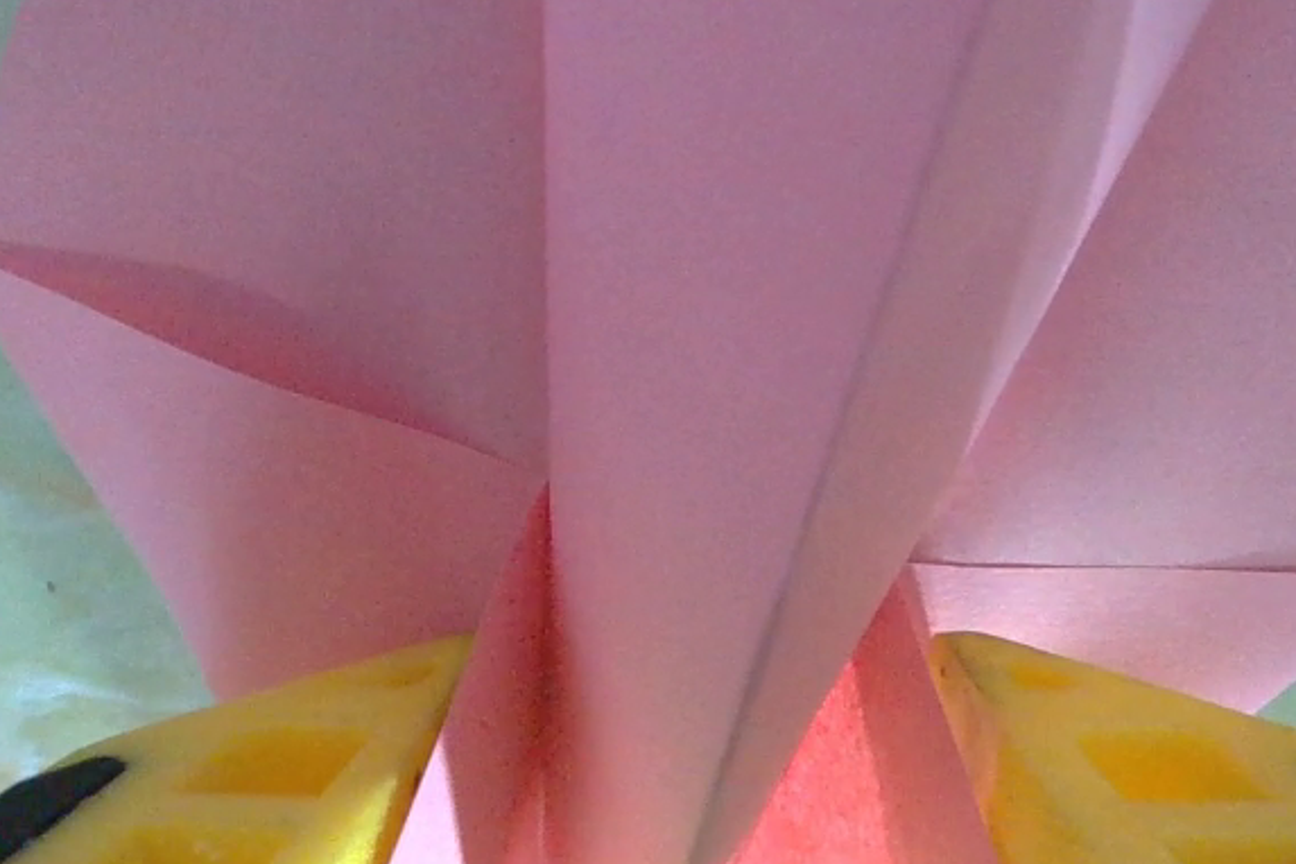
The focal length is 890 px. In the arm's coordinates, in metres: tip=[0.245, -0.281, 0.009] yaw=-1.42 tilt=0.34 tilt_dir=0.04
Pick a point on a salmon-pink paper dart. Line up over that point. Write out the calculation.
Salmon-pink paper dart: at (731, 256)
Spot straight below the gripper: (718, 623)
Error right in the image: about 0.001 m
Error up in the image: about 0.039 m
Image right, in the arm's axes = (cos(yaw), sin(yaw)) = (cos(-1.42), sin(-1.42)) = (0.150, -0.989)
Image up, in the arm's axes = (-sin(yaw), cos(yaw)) = (0.989, 0.150)
Move = error right * image right + error up * image up = 0.001 * (0.150, -0.989) + 0.039 * (0.989, 0.150) = (0.039, 0.005) m
New position = tip + move = (0.245, -0.281) + (0.039, 0.005) = (0.284, -0.276) m
Distance to move = sqrt(0.039^2 + 0.005^2) = 0.039 m
Lined up before the move (within 0.02 m)? 0.039 >= 0.02, so no
